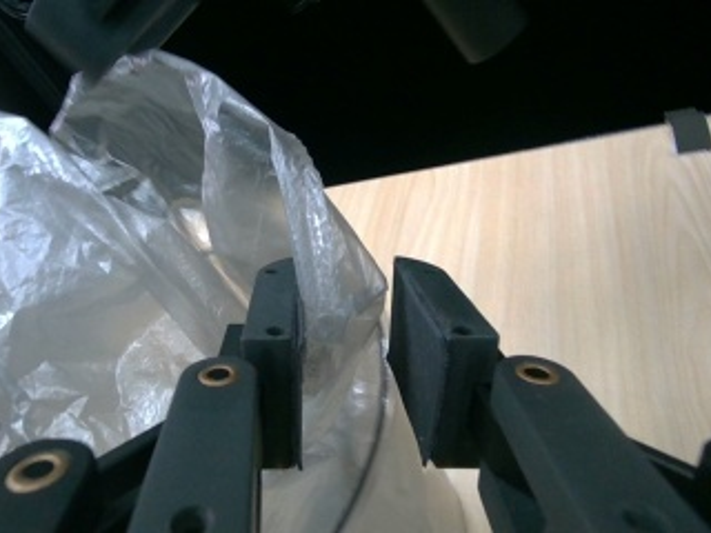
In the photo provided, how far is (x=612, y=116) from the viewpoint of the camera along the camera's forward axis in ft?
2.698

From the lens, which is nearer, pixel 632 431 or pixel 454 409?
pixel 454 409

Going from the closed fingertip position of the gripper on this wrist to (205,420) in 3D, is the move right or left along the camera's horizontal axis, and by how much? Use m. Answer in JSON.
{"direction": "left", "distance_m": 0.018}

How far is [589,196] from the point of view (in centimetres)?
37.9

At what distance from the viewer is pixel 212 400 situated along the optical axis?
0.206ft

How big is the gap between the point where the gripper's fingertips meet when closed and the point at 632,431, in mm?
217

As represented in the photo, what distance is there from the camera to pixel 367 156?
3.410 feet

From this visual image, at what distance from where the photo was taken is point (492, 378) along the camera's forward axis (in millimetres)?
80

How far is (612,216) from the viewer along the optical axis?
358 millimetres

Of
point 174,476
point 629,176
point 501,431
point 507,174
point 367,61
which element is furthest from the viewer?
point 367,61

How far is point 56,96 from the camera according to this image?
1155mm

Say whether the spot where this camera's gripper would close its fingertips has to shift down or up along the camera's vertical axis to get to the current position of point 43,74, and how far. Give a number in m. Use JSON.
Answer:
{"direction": "up", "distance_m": 0.486}

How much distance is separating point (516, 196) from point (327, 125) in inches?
27.64

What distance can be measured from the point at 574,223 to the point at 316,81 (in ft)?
2.486

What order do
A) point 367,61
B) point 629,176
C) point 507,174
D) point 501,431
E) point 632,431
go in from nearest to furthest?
point 501,431, point 632,431, point 629,176, point 507,174, point 367,61

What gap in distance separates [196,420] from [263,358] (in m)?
0.017

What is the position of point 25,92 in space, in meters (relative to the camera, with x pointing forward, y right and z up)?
(1.169, -0.861, 0.456)

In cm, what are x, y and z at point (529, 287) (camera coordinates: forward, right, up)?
(34.3, 11.9, -1.5)

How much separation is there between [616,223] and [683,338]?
99 millimetres

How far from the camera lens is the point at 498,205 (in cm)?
40.8

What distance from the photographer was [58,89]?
1.146 m

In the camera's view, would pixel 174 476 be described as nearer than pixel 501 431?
Yes

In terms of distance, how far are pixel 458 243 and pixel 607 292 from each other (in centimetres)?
11.4

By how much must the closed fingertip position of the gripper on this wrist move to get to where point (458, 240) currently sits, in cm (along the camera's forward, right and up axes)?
(28.5, 8.3, 2.7)

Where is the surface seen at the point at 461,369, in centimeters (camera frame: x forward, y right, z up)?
(7.8, 1.7, -1.6)

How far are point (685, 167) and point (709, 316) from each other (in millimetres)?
131

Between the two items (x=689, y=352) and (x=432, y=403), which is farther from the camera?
(x=689, y=352)
